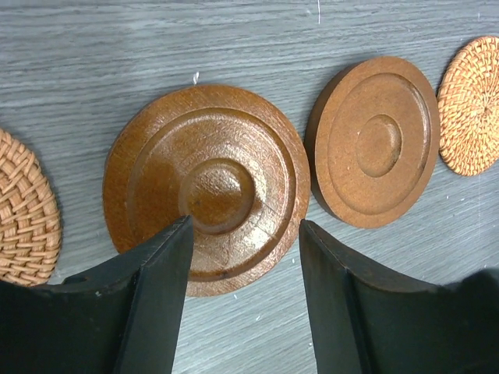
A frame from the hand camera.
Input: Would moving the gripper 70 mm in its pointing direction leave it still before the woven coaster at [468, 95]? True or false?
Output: True
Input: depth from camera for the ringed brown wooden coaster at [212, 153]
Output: 151 mm
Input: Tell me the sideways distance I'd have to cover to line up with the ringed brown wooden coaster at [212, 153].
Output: 16 mm left
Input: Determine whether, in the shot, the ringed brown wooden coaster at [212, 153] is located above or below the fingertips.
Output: Above
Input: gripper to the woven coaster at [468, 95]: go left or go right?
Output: Right
